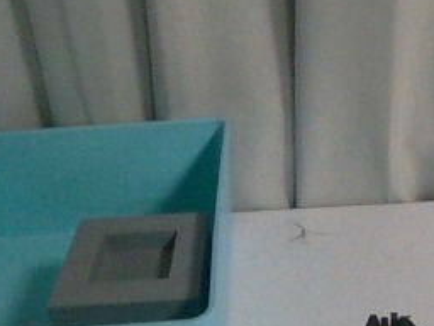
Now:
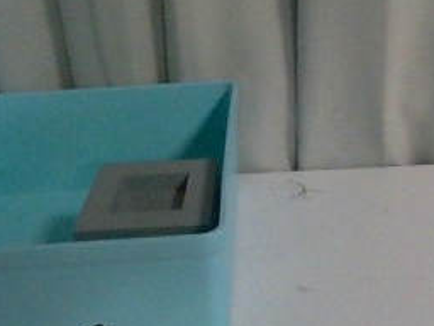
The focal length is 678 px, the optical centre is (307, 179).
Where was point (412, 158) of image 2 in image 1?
[419, 194]
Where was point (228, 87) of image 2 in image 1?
[219, 125]
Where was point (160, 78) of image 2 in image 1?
[145, 110]
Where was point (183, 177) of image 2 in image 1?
[171, 235]
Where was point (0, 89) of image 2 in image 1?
out of view
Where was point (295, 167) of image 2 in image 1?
[293, 204]
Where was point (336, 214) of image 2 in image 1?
[338, 261]
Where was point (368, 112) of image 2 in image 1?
[372, 147]
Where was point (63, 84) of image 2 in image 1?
[41, 119]
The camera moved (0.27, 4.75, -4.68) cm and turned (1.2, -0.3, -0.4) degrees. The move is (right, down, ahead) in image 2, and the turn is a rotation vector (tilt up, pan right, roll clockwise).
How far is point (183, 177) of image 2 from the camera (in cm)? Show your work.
Match in image 1: (171, 235)
Lens distortion: small
Corrected for the turn = (171, 235) rotated by (-1.2, 0.3, 0.4) degrees = (174, 248)
Disparity in y = 248 - 177 = 71 px
Pixels from centre = 248 - 179 = 69 px
Depth = (focal length * move down - pixels from centre * move ahead) / disparity = (678 * 4.75 - 69 * (-4.68)) / 71 = (3220.5 - (-322.92)) / 71 = 3543.42 / 71 = 49.9 cm
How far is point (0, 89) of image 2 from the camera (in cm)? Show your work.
Match in image 1: out of view, so can't triangulate
Depth by eye: about 59.6 cm
